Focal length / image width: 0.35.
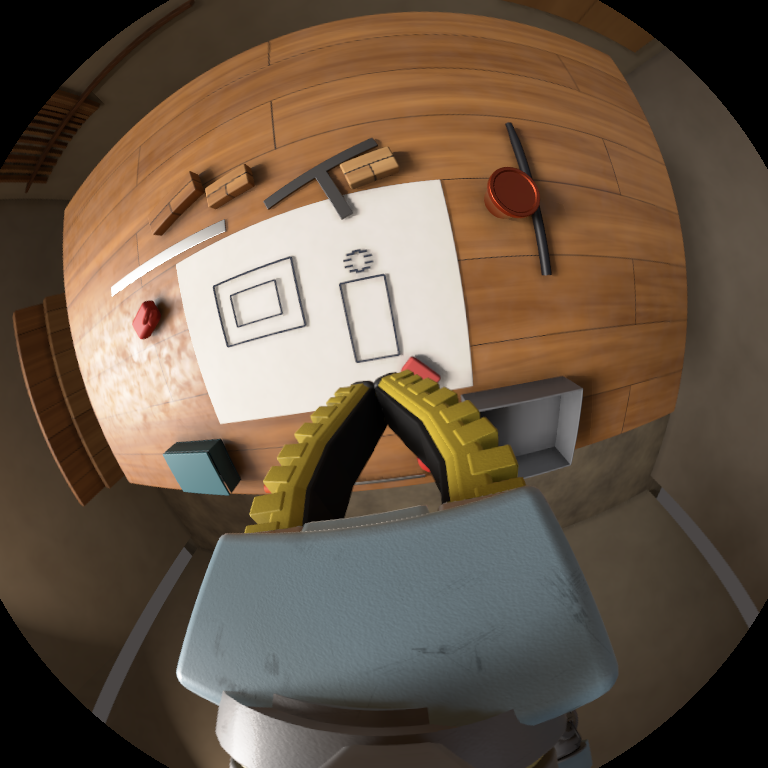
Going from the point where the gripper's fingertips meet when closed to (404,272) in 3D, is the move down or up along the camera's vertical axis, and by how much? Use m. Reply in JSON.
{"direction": "up", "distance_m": 0.155}

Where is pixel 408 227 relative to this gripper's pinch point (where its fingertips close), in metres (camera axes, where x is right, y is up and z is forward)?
(0.034, 0.214, 0.163)

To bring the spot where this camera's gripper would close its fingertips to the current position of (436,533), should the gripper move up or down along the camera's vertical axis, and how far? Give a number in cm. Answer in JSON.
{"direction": "down", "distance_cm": 1.7}

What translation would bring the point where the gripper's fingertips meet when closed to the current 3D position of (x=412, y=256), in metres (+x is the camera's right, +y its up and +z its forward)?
(0.039, 0.176, 0.177)

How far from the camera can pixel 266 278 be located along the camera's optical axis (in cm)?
33.2

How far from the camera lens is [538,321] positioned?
1.108ft

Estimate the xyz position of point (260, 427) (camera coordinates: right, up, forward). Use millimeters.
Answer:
(-212, -75, 418)

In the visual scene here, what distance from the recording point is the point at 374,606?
32mm

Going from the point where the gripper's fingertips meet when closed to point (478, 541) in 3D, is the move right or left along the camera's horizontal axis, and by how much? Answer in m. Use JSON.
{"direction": "right", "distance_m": 0.018}

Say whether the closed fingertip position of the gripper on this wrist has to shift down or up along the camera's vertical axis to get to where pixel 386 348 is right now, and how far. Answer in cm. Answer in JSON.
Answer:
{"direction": "up", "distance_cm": 5.9}

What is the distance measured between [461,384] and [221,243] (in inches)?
16.73

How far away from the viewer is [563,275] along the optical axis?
31.0 centimetres

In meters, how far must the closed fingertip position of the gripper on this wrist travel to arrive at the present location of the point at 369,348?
0.230

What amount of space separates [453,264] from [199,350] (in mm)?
421

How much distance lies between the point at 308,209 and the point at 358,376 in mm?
250

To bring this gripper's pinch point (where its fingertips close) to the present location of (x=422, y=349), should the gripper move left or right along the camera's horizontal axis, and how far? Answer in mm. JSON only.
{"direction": "right", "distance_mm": 54}

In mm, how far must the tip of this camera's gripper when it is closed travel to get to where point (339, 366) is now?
243

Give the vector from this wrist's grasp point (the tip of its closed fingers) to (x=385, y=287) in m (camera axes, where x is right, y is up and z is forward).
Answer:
(0.004, 0.137, 0.193)

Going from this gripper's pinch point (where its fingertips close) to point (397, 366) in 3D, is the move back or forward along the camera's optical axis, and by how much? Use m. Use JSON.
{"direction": "forward", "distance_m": 0.229}

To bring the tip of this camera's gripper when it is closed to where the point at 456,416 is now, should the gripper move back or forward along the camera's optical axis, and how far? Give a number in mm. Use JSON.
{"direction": "back", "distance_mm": 53}
